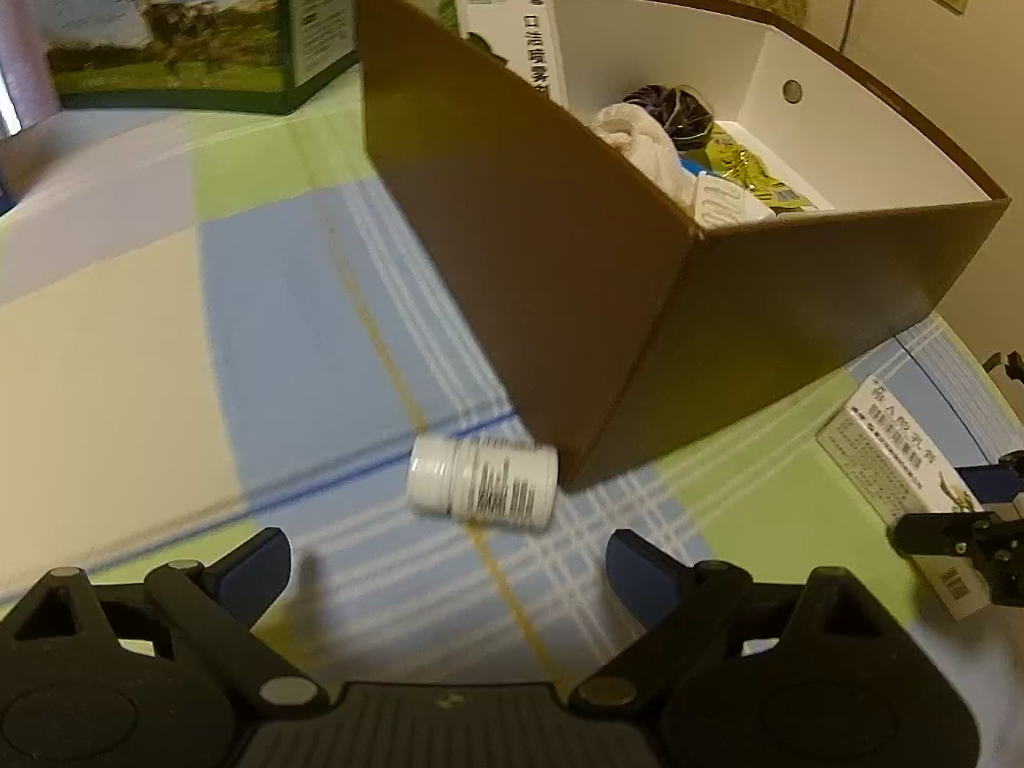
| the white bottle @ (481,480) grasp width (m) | 0.028 |
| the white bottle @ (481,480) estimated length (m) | 0.048 |
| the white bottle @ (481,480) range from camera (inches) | 6.7 |
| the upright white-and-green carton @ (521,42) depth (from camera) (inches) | 9.3 |
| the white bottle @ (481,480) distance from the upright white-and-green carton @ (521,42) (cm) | 22.4 |
